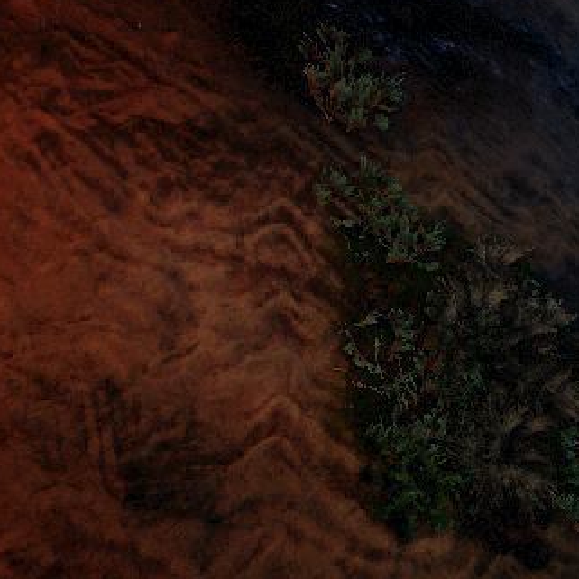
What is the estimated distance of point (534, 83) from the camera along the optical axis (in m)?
6.76

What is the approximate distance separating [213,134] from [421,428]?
89.3 inches

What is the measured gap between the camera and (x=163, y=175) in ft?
11.7

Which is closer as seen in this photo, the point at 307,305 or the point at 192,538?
the point at 192,538

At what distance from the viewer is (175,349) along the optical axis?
3.00 m

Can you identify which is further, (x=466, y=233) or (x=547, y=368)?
(x=466, y=233)

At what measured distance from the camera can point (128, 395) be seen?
2.78 meters

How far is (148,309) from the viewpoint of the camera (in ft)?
10.1

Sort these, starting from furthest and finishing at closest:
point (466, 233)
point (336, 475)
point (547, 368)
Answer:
point (466, 233), point (547, 368), point (336, 475)

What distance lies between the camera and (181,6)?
4410 millimetres

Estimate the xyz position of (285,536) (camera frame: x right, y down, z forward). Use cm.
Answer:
(-1, 119, 270)

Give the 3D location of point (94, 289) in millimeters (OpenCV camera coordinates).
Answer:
(-907, 20, 3006)

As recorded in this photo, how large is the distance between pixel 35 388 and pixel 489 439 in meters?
2.36

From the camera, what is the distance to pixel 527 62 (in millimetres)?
6961

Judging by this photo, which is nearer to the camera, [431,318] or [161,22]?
[431,318]

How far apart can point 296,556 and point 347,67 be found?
3939mm

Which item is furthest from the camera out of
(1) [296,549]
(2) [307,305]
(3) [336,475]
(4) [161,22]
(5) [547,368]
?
(4) [161,22]

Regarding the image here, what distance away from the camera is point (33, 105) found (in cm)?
343

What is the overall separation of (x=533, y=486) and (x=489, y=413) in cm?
49

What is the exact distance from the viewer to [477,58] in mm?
6330

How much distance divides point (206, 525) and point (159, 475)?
31 cm

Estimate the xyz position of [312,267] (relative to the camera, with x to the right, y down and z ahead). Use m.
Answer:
(0.17, -0.12, 3.67)

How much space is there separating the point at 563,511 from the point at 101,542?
9.16ft
